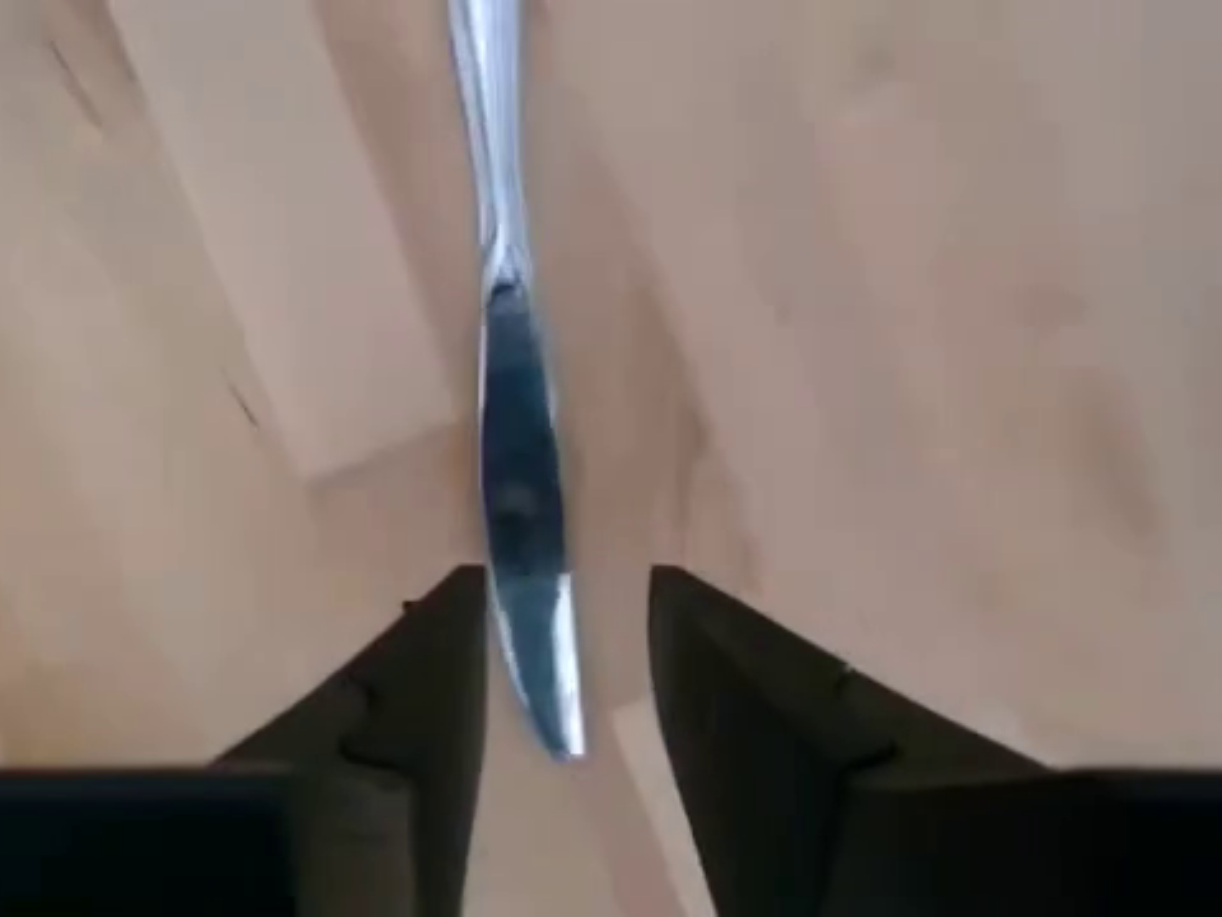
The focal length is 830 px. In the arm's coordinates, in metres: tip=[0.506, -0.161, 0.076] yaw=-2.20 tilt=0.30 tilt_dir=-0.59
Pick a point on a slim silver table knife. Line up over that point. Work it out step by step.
Slim silver table knife: at (520, 482)
Spot straight below the gripper: (550, 547)
Offset right in the picture ≈ -0.006 m
Offset up in the picture ≈ 0.013 m
Picture right, in the arm's axes = (cos(yaw), sin(yaw)) = (cos(-2.20), sin(-2.20)) = (-0.589, -0.808)
Picture up, in the arm's axes = (-sin(yaw), cos(yaw)) = (0.808, -0.589)
Move = offset right × picture right + offset up × picture up = -0.006 × (-0.589, -0.808) + 0.013 × (0.808, -0.589) = (0.014, -0.003) m
Target = tip + move = (0.506, -0.161) + (0.014, -0.003) = (0.520, -0.164) m
Distance to move = √(0.014² + (-0.003)²) = 0.014 m
Lined up to begin with (within 0.02 m)? 0.014 < 0.02, so yes
